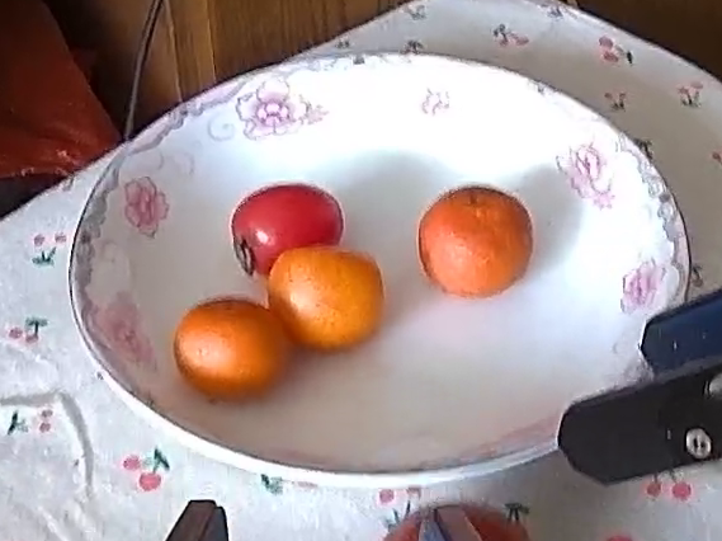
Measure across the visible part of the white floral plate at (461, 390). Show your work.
Actual size ≈ 17.4 cm
Edge pixels: (70, 269), (688, 269)
Apparent size = 688 − 70 = 618 px
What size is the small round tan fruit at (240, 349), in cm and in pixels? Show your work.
Actual size ≈ 3.1 cm
Edge pixels: (173, 349), (289, 349)
Apparent size = 289 − 173 = 116 px
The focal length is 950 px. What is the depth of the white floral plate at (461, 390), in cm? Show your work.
Depth = focal length × actual size ÷ apparent size = 950 × 17.4 ÷ 618 = 26.7 cm
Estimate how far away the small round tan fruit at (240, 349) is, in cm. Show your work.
Depth = focal length × actual size ÷ apparent size = 950 × 3.1 ÷ 116 = 25.4 cm
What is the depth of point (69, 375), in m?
0.275
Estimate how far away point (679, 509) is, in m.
0.233
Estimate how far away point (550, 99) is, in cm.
31.0
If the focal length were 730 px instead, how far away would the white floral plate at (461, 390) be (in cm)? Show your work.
Depth = focal length × actual size ÷ apparent size = 730 × 17.4 ÷ 618 = 20.6 cm
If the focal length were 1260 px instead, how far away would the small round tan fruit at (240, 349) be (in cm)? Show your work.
Depth = focal length × actual size ÷ apparent size = 1260 × 3.1 ÷ 116 = 33.7 cm
